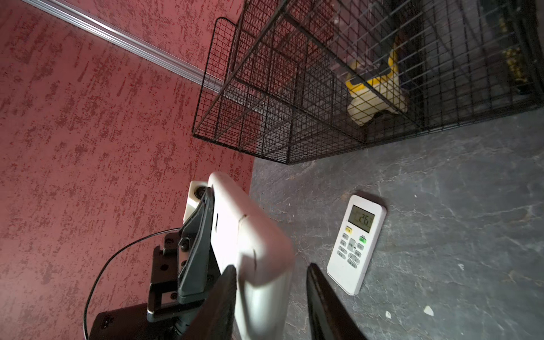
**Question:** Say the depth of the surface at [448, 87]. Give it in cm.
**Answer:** 24.7 cm

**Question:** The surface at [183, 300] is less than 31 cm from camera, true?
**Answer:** yes

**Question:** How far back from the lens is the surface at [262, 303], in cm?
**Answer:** 7.9 cm

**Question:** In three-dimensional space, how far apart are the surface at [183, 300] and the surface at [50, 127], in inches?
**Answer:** 23.6 in

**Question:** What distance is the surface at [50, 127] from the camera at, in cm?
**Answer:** 47.5 cm

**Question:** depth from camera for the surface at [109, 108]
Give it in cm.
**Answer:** 54.2 cm

